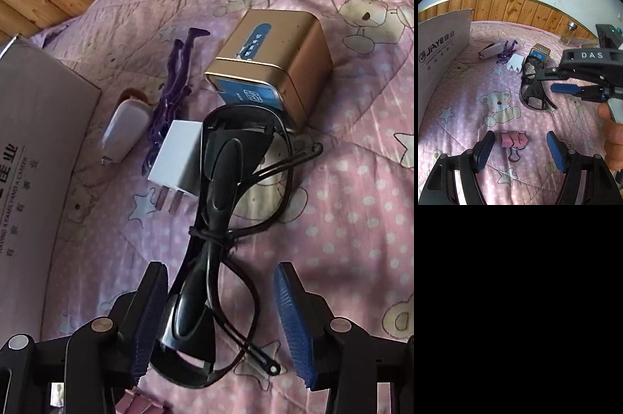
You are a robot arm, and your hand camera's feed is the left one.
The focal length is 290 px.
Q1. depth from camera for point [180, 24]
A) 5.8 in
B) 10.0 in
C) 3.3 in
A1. B) 10.0 in

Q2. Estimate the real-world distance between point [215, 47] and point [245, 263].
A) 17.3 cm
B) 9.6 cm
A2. A) 17.3 cm

